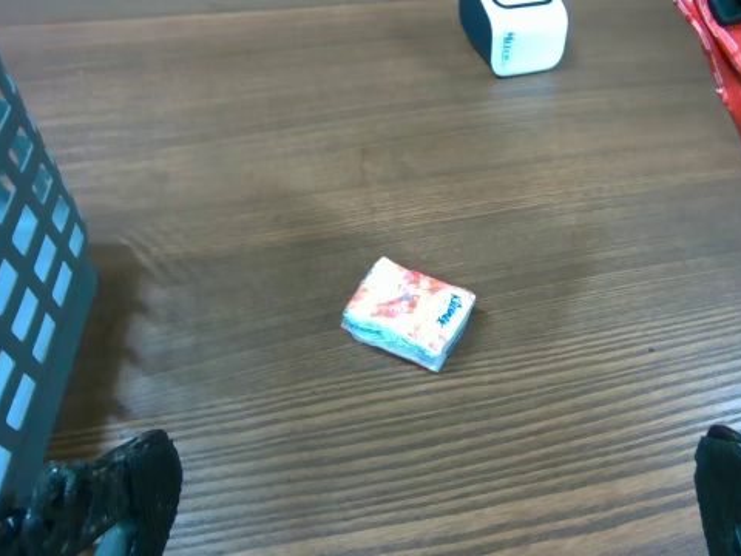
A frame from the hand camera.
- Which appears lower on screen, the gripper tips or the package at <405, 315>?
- The gripper tips are lower in the shot.
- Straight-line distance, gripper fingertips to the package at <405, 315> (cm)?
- Looks like 22 cm.
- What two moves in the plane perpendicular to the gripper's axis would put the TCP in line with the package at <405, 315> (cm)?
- The gripper should go 2 cm to the left and 9 cm down.
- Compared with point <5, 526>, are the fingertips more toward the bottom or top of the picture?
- The fingertips are nearer the top of the picture than point <5, 526>.
